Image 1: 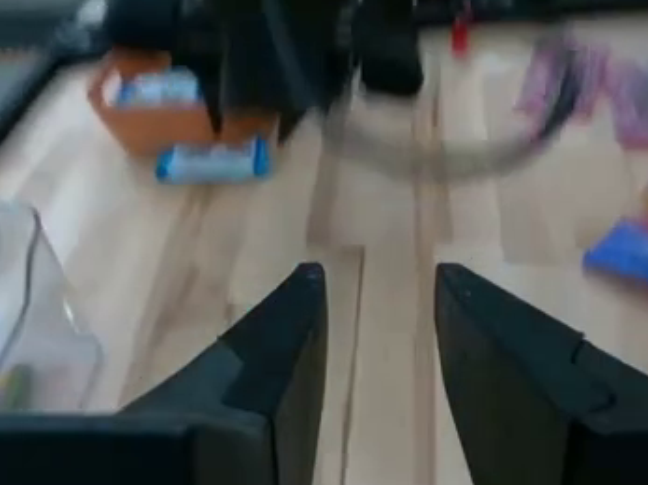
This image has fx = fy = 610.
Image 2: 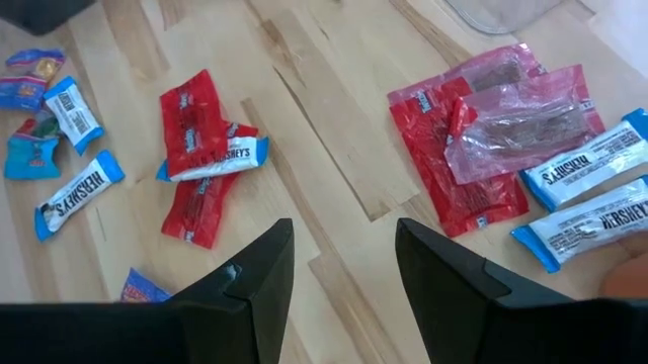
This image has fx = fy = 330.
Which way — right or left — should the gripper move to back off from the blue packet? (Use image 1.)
left
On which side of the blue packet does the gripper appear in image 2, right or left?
right
